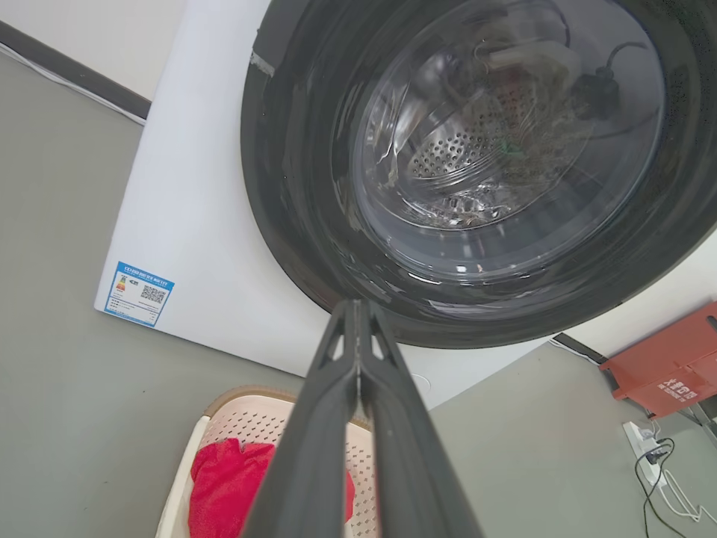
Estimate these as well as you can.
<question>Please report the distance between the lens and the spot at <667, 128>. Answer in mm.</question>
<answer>Roughly 315 mm.</answer>
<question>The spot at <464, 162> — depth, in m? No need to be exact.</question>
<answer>0.39 m from the camera.</answer>
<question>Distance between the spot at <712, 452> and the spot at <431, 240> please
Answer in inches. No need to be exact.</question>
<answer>Around 69 in.</answer>
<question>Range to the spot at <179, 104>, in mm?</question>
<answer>It's roughly 323 mm from the lens.</answer>
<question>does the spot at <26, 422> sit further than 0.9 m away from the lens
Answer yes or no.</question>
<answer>no</answer>
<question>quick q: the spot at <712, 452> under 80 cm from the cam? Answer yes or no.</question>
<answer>no</answer>
